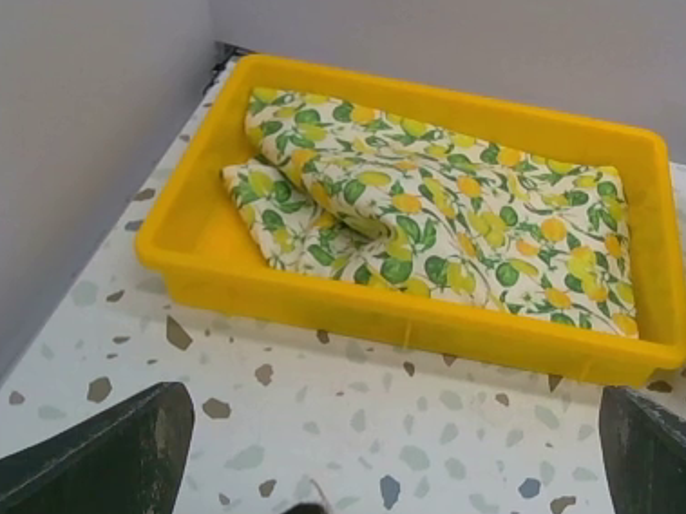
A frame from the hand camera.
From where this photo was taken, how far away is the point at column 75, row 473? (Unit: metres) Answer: The camera is 0.103 metres from the point at column 75, row 473.
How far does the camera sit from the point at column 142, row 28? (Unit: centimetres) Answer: Close to 61.7 centimetres.
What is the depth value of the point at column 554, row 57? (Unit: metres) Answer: 0.657 metres, roughly.
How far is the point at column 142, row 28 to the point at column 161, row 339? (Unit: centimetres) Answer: The distance is about 27.6 centimetres.
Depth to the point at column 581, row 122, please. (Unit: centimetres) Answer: Looks like 59.2 centimetres.
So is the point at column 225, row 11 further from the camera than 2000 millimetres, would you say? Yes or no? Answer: No.
